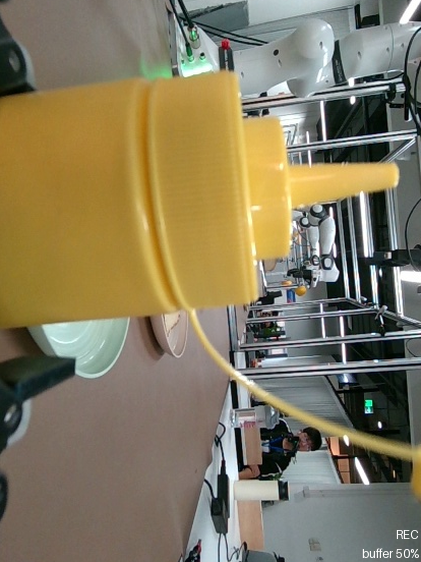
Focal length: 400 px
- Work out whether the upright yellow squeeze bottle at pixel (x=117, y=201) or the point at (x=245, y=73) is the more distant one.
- The point at (x=245, y=73).
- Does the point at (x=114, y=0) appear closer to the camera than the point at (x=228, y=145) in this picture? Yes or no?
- No.
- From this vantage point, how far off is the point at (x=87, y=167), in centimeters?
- 7.4 cm.
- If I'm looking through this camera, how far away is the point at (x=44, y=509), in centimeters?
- 27.8 cm.
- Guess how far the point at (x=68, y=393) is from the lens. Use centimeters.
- 32.6 cm.
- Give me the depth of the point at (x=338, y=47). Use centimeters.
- 101.0 cm.
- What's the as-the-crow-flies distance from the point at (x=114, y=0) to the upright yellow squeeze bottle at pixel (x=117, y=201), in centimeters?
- 61.4 cm.
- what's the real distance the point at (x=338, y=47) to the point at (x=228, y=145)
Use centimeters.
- 115.0 cm.
